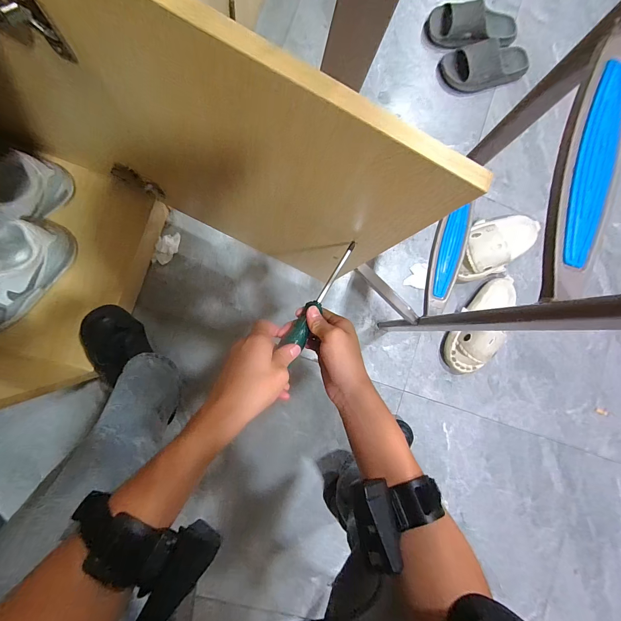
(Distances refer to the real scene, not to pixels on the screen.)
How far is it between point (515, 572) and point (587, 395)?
0.527 metres

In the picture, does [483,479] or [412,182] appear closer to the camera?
[412,182]

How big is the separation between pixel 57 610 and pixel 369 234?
1.347ft

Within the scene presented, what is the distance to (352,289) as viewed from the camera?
31.59 inches

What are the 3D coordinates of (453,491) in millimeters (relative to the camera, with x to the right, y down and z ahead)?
(387, 489, 839)

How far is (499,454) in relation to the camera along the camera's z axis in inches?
32.72

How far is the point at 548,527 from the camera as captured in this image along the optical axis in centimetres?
83.8

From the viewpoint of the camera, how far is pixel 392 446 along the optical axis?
31.4cm

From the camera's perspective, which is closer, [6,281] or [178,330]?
[6,281]

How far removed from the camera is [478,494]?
0.832m

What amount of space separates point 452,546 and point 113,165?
71.6 centimetres

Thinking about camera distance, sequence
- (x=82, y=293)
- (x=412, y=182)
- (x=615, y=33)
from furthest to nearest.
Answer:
(x=82, y=293) → (x=615, y=33) → (x=412, y=182)

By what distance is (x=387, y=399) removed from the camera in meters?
0.811

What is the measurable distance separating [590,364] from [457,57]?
3.091 ft

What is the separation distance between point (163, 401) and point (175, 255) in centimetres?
36.0

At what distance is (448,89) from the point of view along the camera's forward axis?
855 mm

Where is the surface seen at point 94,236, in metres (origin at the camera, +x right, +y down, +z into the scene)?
(-0.426, -0.146, 0.615)

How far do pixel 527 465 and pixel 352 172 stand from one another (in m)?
0.957

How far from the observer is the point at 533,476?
84.4cm

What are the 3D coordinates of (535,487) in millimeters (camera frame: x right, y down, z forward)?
(609, 480, 842)

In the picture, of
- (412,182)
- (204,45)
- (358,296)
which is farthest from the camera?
(358,296)

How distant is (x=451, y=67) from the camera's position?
84.7cm

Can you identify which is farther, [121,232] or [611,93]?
[121,232]
